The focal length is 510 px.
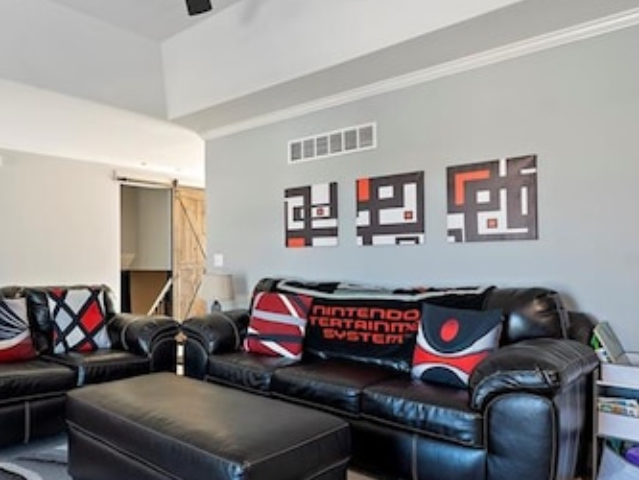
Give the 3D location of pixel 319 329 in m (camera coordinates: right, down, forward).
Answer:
(-0.03, 0.60, 3.44)

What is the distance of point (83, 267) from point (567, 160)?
5233mm

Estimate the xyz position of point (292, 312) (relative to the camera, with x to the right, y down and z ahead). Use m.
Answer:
(-0.21, 0.49, 3.48)

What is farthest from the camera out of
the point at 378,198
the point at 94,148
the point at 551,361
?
the point at 94,148

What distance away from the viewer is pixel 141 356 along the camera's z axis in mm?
3344

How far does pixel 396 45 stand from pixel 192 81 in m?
1.70

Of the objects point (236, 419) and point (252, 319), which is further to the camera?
point (252, 319)

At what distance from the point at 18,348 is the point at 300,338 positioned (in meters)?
1.85

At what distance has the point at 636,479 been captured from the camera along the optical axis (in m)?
2.69

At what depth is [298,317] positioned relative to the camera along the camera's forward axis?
11.3 ft

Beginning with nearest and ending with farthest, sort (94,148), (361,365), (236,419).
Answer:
(236,419)
(361,365)
(94,148)

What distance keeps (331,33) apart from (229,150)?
1798mm

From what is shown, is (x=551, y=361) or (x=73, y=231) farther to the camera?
(x=73, y=231)

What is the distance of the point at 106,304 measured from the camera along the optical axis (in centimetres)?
361

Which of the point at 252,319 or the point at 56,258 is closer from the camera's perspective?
the point at 252,319

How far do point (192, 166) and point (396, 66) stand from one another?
4175mm

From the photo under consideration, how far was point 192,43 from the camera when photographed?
12.7 feet

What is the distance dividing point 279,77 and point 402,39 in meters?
0.92

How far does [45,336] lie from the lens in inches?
128

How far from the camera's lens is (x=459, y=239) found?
3598mm

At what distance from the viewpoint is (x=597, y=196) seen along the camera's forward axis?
127 inches

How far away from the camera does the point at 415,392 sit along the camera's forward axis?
8.55 feet

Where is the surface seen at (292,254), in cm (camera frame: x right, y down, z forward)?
(-27, 13, 437)
